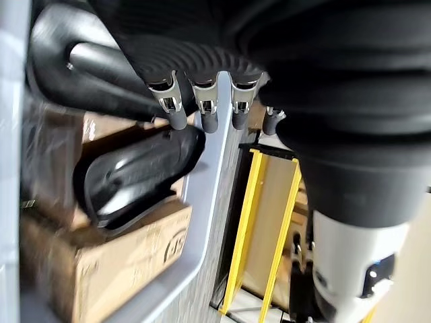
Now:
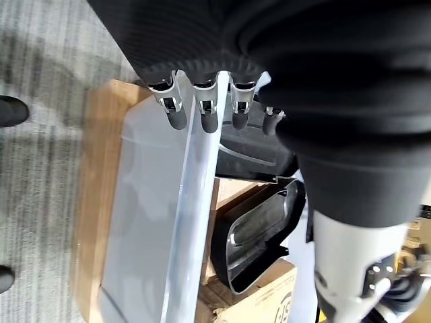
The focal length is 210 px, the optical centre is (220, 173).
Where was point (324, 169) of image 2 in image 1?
on the gripper
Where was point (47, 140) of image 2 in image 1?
out of view
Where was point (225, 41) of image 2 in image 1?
on the gripper
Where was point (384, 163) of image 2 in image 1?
on the gripper
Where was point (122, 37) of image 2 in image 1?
on the gripper
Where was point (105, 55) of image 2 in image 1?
out of view
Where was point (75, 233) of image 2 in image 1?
out of view
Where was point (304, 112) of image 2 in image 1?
on the gripper
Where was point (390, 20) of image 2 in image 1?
on the gripper
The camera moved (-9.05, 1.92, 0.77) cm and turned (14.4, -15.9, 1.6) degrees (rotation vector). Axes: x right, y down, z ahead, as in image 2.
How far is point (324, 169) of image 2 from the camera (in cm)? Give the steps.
Same point in image 1: it moves with the camera, so can't triangulate
Estimated depth ≈ 5.9 cm
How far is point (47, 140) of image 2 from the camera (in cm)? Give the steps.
Same point in image 1: out of view, so can't triangulate
Estimated depth ≈ 52.8 cm
